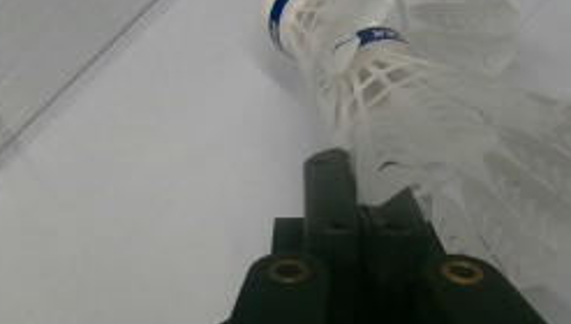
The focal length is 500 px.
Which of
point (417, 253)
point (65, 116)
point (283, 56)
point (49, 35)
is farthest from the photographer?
point (49, 35)

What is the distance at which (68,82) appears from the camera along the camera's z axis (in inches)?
8.45

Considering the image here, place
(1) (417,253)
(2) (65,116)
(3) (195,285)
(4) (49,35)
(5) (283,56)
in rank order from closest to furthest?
(1) (417,253), (3) (195,285), (5) (283,56), (2) (65,116), (4) (49,35)

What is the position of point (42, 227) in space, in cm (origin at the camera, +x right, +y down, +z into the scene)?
(-9.0, 2.5, 18.9)

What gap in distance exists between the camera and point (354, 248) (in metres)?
0.081

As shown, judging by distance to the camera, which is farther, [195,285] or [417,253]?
[195,285]

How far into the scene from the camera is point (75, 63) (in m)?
0.217

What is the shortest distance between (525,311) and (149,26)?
19.0cm

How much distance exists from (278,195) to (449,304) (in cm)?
10.2

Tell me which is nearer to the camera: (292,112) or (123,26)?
(292,112)

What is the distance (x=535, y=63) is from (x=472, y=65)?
0.90 inches

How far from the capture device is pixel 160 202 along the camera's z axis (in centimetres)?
17.7

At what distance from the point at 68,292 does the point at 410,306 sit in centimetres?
13.7

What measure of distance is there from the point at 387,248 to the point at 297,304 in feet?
0.062

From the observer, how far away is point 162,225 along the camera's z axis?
0.173 metres

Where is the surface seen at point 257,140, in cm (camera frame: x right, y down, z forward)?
(-0.9, -0.8, 17.6)

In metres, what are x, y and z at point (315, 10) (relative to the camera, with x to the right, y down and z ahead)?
(0.009, -0.046, 0.153)

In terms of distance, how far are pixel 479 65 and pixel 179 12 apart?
124mm

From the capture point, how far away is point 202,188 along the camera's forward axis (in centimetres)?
17.5

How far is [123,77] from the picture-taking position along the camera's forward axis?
207 mm

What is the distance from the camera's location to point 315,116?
17.2cm

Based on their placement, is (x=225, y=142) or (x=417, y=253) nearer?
(x=417, y=253)

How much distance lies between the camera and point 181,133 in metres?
0.187
